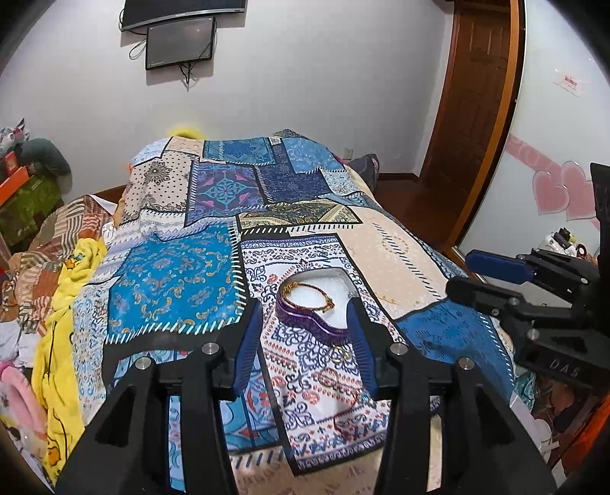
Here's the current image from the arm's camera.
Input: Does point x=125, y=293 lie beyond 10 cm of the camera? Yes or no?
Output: Yes.
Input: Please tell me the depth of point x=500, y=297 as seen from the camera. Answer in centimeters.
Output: Around 9.7 cm.
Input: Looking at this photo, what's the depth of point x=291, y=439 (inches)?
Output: Roughly 6.2 in from the viewpoint.
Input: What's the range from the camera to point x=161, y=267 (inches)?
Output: It's roughly 11.9 in from the lens.
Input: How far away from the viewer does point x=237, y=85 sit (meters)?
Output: Around 1.123 m.
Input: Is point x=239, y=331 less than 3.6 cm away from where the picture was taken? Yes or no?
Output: No.
